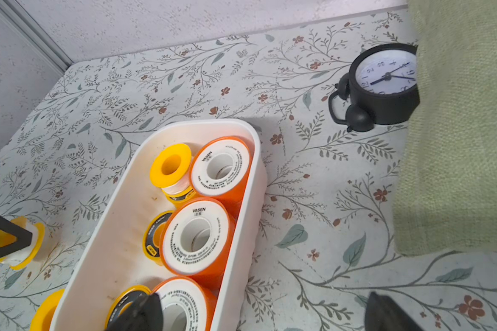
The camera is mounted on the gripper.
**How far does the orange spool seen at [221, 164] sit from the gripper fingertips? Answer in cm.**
roughly 23.5 cm

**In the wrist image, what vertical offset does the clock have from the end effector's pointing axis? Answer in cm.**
That's 0.6 cm up, gripper frame.

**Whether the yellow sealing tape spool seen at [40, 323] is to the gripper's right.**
no

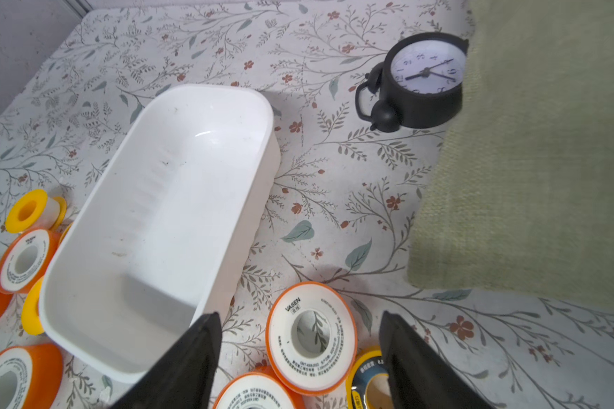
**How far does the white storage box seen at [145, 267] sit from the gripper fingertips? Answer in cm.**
roughly 23.7 cm

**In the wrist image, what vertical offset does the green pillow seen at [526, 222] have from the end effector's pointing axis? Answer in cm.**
That's 2.7 cm up, gripper frame.

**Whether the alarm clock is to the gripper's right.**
yes

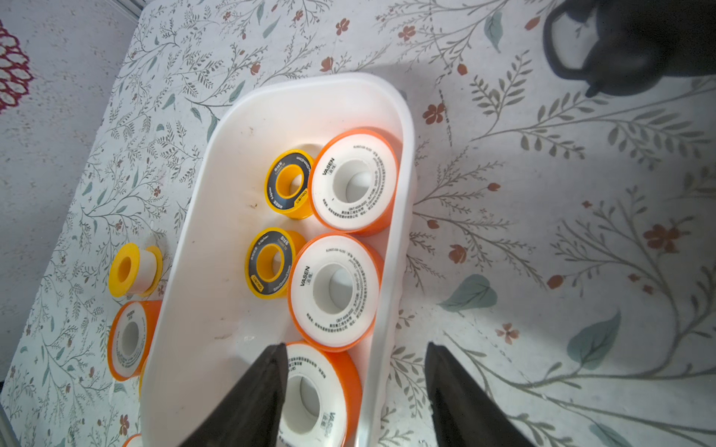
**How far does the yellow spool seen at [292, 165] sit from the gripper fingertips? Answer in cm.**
roughly 16.5 cm

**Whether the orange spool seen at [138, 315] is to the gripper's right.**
no

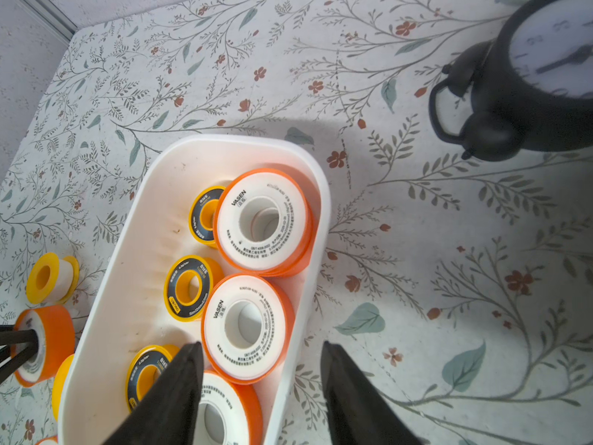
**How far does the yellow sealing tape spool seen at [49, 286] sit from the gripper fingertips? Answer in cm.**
roughly 32.1 cm

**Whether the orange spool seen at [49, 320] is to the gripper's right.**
no

